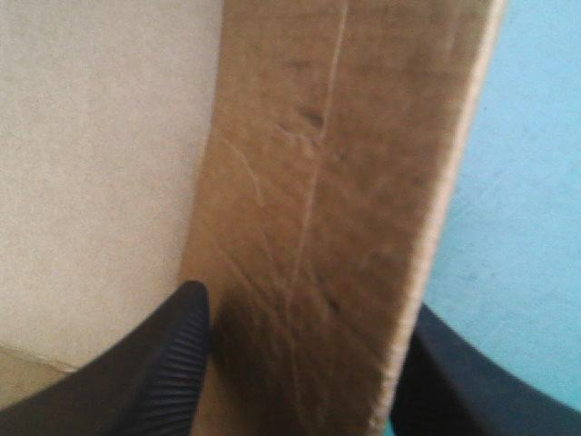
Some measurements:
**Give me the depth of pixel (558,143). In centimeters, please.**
16.0

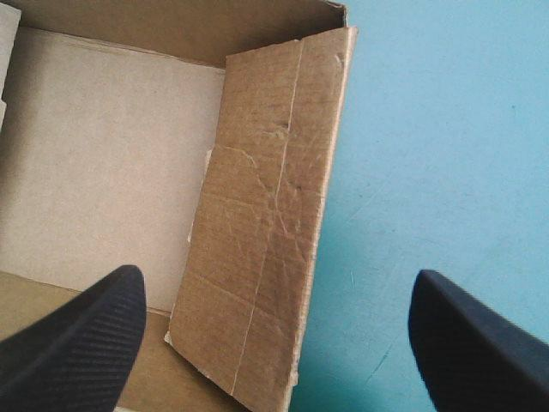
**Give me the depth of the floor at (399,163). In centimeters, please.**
29.1

